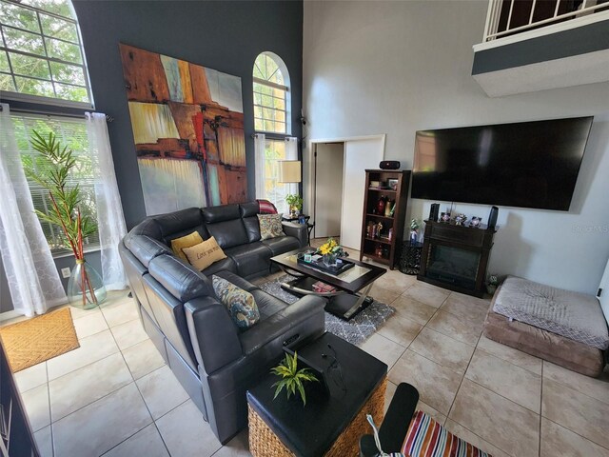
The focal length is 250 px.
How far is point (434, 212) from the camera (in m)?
3.184
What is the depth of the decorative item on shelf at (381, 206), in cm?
388.9
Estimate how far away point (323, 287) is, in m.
2.631
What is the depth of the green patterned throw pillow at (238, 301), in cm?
153.0
